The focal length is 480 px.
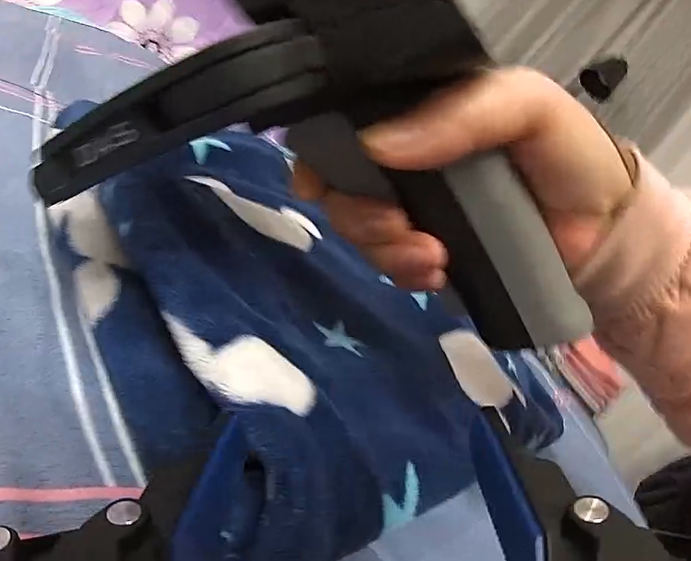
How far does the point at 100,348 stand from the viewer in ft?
0.525

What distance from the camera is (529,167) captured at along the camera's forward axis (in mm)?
136

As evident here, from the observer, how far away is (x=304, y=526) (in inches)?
5.17

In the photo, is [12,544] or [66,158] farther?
[66,158]

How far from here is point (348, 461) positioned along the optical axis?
152mm

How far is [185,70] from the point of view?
0.095 meters

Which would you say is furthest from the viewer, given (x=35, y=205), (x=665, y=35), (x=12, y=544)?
(x=665, y=35)

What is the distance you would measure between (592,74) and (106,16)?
132.2 centimetres

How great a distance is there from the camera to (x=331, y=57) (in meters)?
0.097

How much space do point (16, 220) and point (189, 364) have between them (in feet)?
0.381

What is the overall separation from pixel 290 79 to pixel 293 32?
0.036 ft

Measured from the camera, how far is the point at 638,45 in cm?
131.8

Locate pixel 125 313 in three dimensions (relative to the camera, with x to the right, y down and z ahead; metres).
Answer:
(-0.083, 0.012, 0.168)

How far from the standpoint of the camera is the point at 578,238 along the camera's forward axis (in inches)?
5.85

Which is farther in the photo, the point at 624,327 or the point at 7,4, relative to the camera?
the point at 7,4

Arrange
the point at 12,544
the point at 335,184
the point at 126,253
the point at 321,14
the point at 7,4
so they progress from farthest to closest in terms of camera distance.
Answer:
1. the point at 7,4
2. the point at 126,253
3. the point at 335,184
4. the point at 321,14
5. the point at 12,544

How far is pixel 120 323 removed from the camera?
0.540 ft

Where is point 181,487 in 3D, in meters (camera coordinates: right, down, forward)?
(-0.032, 0.040, 0.083)

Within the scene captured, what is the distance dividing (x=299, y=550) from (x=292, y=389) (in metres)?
0.054

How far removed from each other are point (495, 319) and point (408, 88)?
81 millimetres

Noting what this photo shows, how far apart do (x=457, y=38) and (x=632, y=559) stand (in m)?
0.106

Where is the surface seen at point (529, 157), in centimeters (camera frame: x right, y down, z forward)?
(5.5, -3.7, 13.3)

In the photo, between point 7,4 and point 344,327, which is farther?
point 7,4
